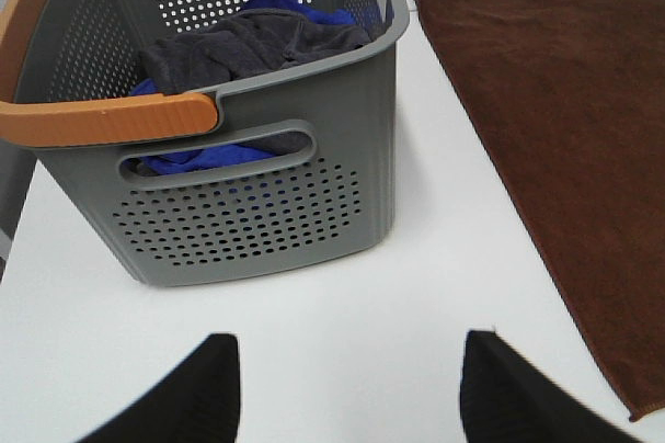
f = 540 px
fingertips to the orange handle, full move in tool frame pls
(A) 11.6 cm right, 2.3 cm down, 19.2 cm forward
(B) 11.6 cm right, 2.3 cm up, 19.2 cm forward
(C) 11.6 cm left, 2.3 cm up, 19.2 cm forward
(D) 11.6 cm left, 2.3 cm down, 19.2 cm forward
C
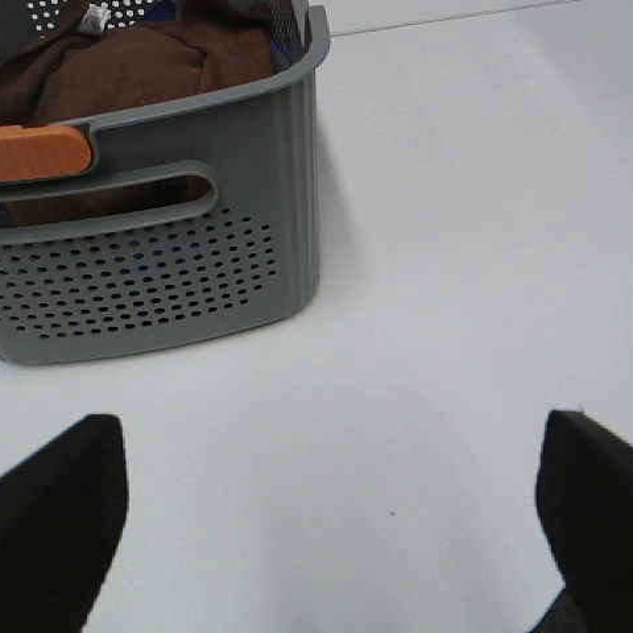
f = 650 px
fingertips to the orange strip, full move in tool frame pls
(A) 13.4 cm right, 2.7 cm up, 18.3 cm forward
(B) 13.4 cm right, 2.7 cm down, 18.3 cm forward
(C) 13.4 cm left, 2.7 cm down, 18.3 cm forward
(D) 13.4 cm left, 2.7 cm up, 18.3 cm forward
D
